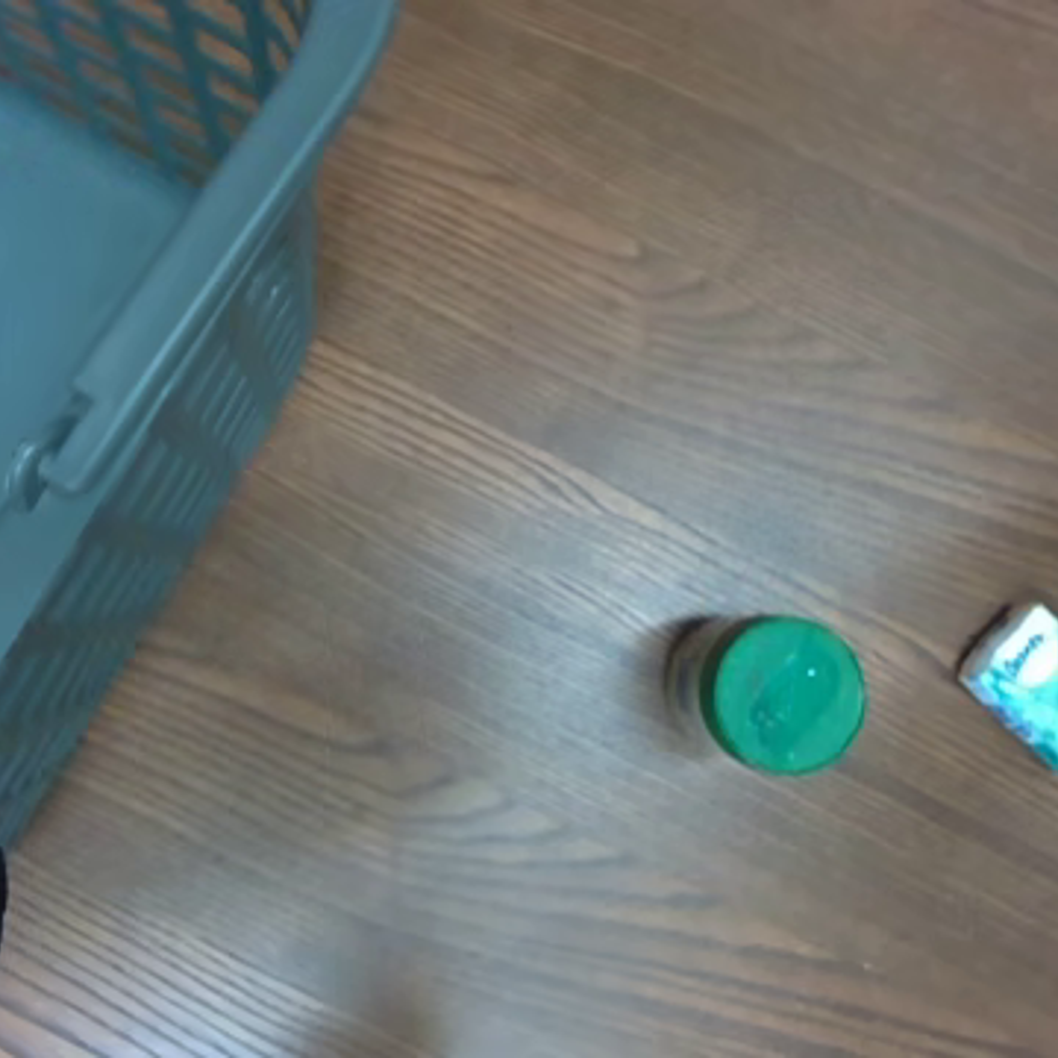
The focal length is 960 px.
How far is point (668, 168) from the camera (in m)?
0.505
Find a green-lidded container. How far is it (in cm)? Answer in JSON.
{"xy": [762, 671], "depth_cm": 39.5}
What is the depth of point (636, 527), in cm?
48.4
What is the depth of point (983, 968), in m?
0.475
